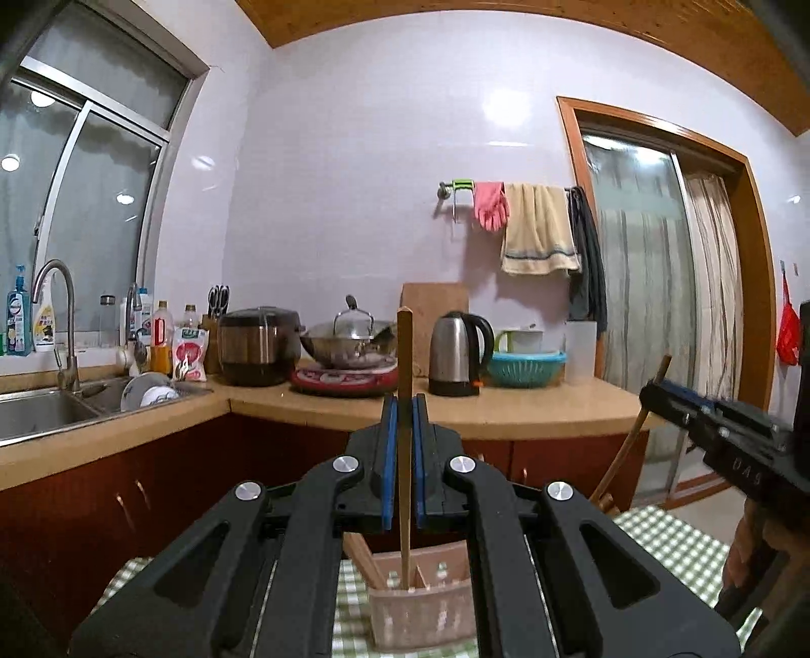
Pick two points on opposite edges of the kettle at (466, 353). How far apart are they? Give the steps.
Real size ~ 17.4 cm
Endpoints: (429, 352), (491, 355)
Size in pixels = sqrt((491 - 429)**2 + (355 - 352)**2) = 62 px
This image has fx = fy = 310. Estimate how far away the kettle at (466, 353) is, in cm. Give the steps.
Distance from the camera = focal length * real size / size in pixels = 310 * 17.4 / 62 = 87.0 cm
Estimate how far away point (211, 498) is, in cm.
60.6
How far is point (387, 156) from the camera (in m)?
1.241
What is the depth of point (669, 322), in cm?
124.5
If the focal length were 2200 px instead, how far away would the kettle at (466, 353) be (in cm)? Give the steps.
Distance from the camera = focal length * real size / size in pixels = 2200 * 17.4 / 62 = 617.4 cm
